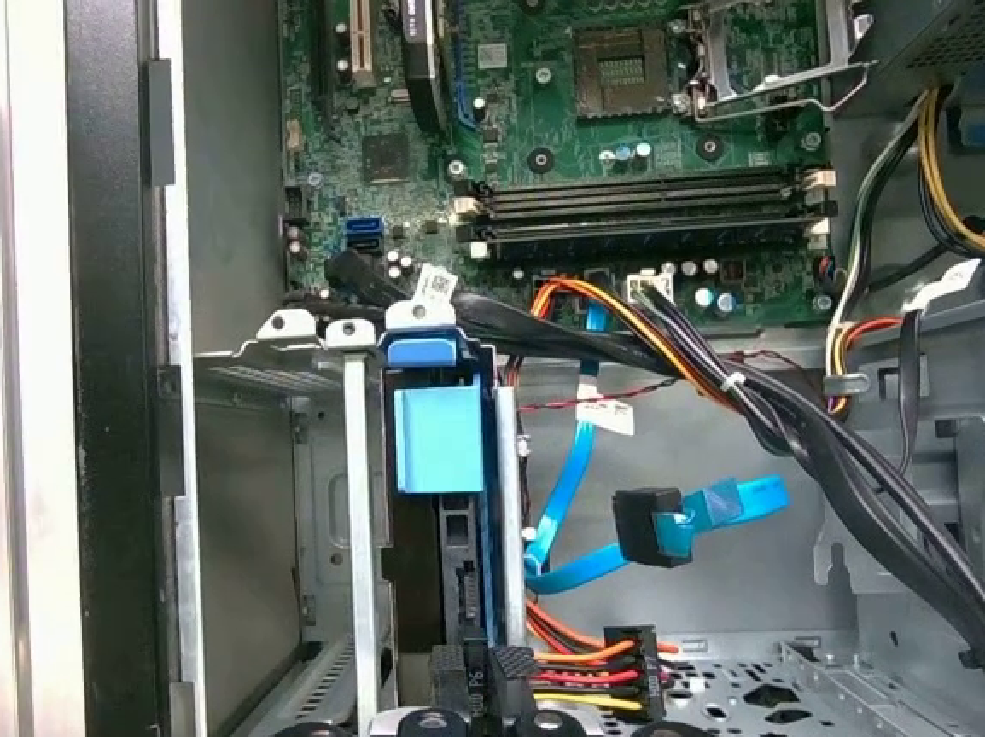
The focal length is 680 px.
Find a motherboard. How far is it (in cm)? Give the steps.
Location: (512, 144)
Endpoints: (285, 165), (827, 165)
Span in pixels = 827 - 285 = 542 px
True span ~ 24.0 cm
Depth = focal length * true span / span in pixels = 680 * 24.0 / 542 = 30.1 cm
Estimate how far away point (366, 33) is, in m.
0.302
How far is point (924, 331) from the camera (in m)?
0.229
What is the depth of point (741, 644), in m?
0.308
